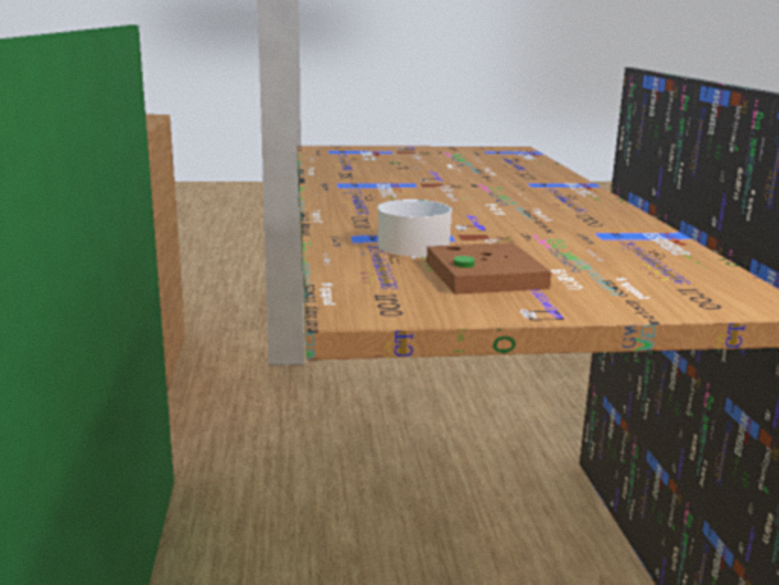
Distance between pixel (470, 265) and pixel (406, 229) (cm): 12.5
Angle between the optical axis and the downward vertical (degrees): 71
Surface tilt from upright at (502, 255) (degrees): 90
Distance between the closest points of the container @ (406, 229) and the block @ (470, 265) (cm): 2.6
